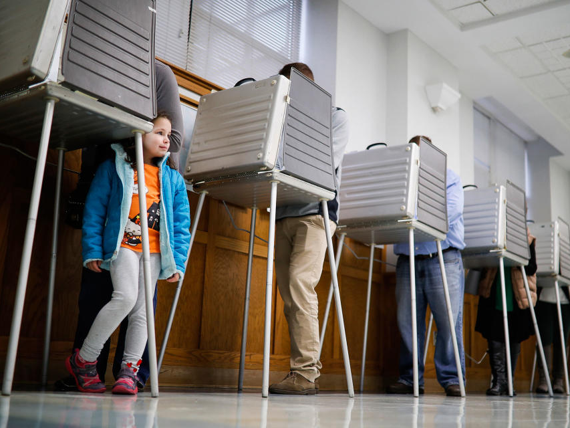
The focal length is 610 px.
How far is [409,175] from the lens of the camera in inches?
116

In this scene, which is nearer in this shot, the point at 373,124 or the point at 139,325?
the point at 139,325

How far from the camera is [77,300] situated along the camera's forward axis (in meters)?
2.27

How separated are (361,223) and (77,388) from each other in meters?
1.67

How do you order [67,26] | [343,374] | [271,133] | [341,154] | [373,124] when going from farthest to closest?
[373,124]
[343,374]
[341,154]
[271,133]
[67,26]

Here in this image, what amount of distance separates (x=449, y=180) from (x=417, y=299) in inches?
28.3

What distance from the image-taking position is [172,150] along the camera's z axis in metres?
2.25

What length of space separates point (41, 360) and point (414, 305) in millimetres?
1605

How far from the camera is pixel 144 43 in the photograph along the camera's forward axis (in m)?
1.86

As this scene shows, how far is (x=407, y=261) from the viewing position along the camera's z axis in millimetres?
3444

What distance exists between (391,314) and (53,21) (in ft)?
9.73

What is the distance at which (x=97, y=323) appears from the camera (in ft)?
5.90

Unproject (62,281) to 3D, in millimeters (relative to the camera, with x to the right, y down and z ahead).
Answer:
(-809, 244, 2232)

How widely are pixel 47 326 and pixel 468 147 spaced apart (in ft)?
15.2

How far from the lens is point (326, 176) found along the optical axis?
2.43 metres

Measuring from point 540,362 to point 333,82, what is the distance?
3379mm

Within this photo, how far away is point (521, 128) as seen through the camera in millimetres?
6859

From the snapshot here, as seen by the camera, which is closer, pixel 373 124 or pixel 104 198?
pixel 104 198

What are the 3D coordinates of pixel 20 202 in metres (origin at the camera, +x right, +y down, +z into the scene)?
(-0.93, -0.04, 2.15)

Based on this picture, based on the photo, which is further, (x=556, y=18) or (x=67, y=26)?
(x=556, y=18)

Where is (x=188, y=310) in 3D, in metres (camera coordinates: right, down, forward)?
(-0.42, 0.42, 2.68)

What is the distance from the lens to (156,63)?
7.39 feet

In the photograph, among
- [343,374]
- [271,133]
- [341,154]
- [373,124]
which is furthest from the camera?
[373,124]
